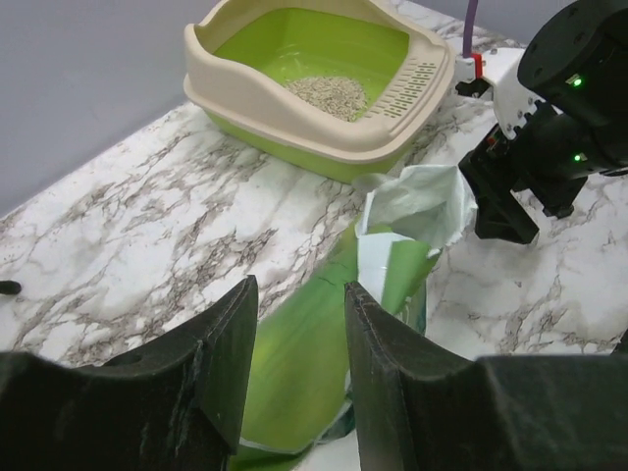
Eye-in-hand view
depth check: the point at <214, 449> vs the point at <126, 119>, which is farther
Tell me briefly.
That's the point at <126, 119>.

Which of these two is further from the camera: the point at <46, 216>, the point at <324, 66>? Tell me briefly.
The farther one is the point at <324, 66>.

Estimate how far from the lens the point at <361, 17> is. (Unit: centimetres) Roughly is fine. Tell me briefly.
Somewhere near 62 centimetres.

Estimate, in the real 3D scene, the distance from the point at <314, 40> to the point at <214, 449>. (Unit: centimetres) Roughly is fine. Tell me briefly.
The distance is about 72 centimetres.

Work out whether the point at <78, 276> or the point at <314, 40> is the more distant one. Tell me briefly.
The more distant is the point at <314, 40>.

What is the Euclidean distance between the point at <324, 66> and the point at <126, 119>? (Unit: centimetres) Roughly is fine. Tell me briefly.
Looks like 35 centimetres.

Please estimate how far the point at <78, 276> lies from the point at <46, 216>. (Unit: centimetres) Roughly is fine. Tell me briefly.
Around 13 centimetres, point to point.

